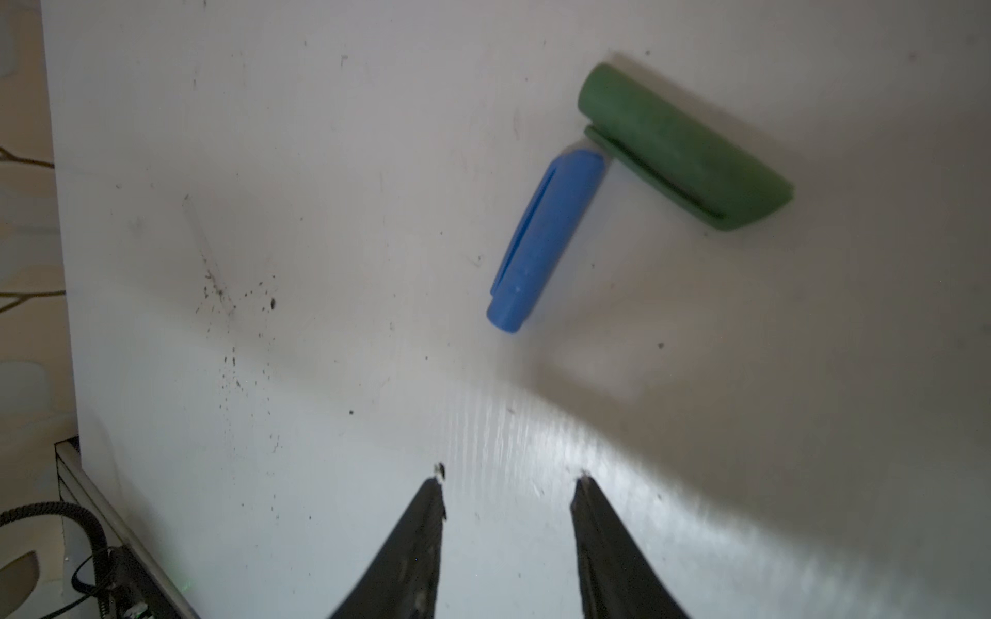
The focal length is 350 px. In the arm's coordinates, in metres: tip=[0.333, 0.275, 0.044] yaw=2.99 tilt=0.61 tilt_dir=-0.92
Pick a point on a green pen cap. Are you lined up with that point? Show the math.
Green pen cap: pixel (682, 145)
Spot straight below the gripper: (546, 445)
Error right in the picture ≈ 0.041 m
Error up in the picture ≈ 0.086 m
Picture right, in the arm's axes = (cos(yaw), sin(yaw)) = (cos(2.99), sin(2.99)) = (-0.989, 0.151)
Picture up, in the arm's axes = (-sin(yaw), cos(yaw)) = (-0.151, -0.989)
Move = error right * picture right + error up * picture up = 0.041 * (-0.989, 0.151) + 0.086 * (-0.151, -0.989) = (-0.054, -0.079) m
Target = tip + move = (0.333, 0.275) + (-0.054, -0.079) = (0.279, 0.196) m
Length of the move = sqrt((-0.054)^2 + (-0.079)^2) = 0.096 m
Lined up (within 0.02 m)? 0.096 >= 0.02, so no
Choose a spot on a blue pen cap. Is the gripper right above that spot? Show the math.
Blue pen cap: pixel (545, 241)
Spot straight below the gripper: (546, 445)
Error right in the picture ≈ 0.005 m
Error up in the picture ≈ 0.067 m
Picture right, in the arm's axes = (cos(yaw), sin(yaw)) = (cos(2.99), sin(2.99)) = (-0.989, 0.151)
Picture up, in the arm's axes = (-sin(yaw), cos(yaw)) = (-0.151, -0.989)
Move = error right * picture right + error up * picture up = 0.005 * (-0.989, 0.151) + 0.067 * (-0.151, -0.989) = (-0.015, -0.066) m
Target = tip + move = (0.333, 0.275) + (-0.015, -0.066) = (0.318, 0.209) m
Length of the move = sqrt((-0.015)^2 + (-0.066)^2) = 0.068 m
Lined up (within 0.02 m)? 0.068 >= 0.02, so no
